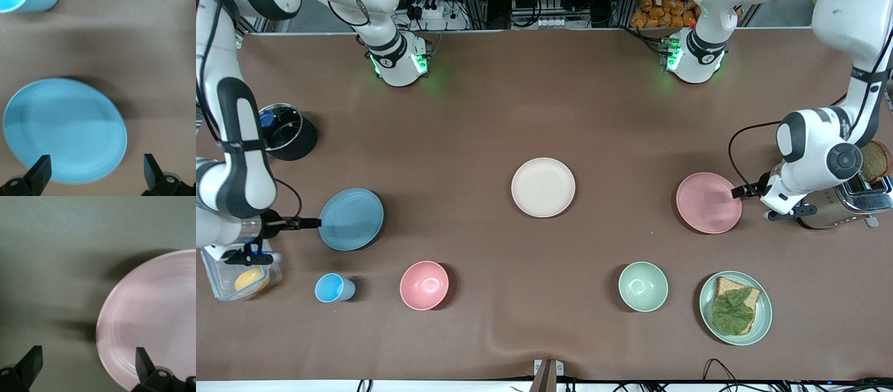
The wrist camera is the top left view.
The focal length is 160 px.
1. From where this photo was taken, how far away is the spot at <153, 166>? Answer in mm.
About 119 mm from the camera.
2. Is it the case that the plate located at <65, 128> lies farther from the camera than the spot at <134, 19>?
yes
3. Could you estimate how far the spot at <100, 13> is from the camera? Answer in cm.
The spot at <100, 13> sits about 20.6 cm away.
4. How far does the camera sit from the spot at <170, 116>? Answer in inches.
About 9.8 in.
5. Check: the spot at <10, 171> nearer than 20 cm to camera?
no
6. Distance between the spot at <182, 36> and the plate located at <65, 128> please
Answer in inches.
About 9.2 in, straight-line.
